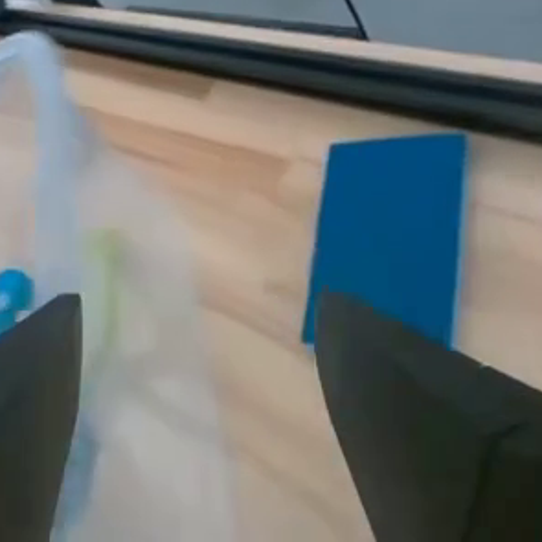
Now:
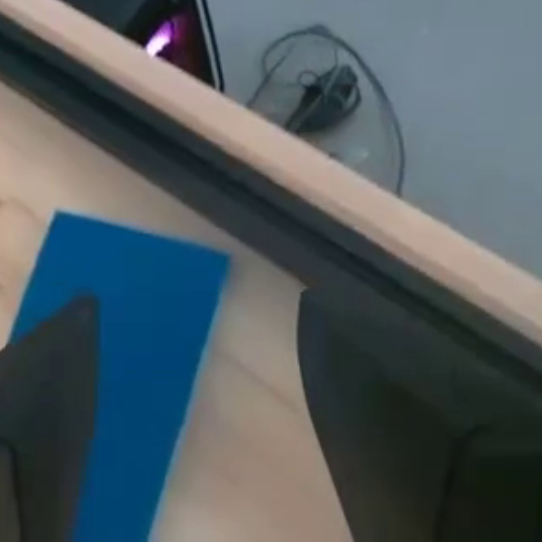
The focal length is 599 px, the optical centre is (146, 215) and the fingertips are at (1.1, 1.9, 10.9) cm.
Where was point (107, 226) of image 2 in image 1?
[368, 143]
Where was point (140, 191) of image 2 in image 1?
[385, 121]
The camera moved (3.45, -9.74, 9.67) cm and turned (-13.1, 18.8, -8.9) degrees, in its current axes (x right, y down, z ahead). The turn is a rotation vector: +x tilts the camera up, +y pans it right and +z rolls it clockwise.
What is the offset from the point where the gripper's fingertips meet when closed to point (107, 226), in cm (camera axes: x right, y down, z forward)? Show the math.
Match in image 1: (368, 143)
Lens distortion: small
Corrected for the turn = (368, 143) rotated by (13.1, -18.8, 8.9) degrees = (186, 27)
Parallax in y = 27 - 226 = -199 px
Pixels from centre = 27 - 215 = -188 px
Depth = (focal length * move down - pixels from centre * move ahead) / parallax = (599 * (-9.74) - (-188) * 9.67) / (-199) = (-5834.26 - (-1817.96)) / (-199) = -4016.3 / (-199) = 20.2 cm
Right of the camera = (x - centre x) * depth / focal length = (107 - 146) * 20.2 / 599 = -1.3 cm
Down from the camera = (y - centre y) * depth / focal length = (226 - 215) * 20.2 / 599 = 0.4 cm
From the fingertips = (right, down, depth) - fingertips = (-1.3, 0.4, 20.2) - (1.1, 1.9, 10.9) = (-2.4, -1.5, 9.3) cm
If I closed now, would that point be between the fingertips? no
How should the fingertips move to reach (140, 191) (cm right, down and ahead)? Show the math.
Match in image 1: (385, 121)
Lens distortion: small
Corrected for the turn = (385, 121) rotated by (13.1, -18.8, 8.9) degrees = (206, 9)
Parallax in y = 9 - 191 = -182 px
Pixels from centre = 9 - 215 = -206 px
Depth = (focal length * move down - pixels from centre * move ahead) / parallax = (599 * (-9.74) - (-206) * 9.67) / (-182) = (-5834.26 - (-1992.02)) / (-182) = -3842.24 / (-182) = 21.1 cm
Right of the camera = (x - centre x) * depth / focal length = (140 - 146) * 21.1 / 599 = -0.2 cm
Down from the camera = (y - centre y) * depth / focal length = (191 - 215) * 21.1 / 599 = -0.8 cm
From the fingertips = (right, down, depth) - fingertips = (-0.2, -0.8, 21.1) - (1.1, 1.9, 10.9) = (-1.3, -2.7, 10.2) cm
If I closed now, would that point be between the fingertips? no
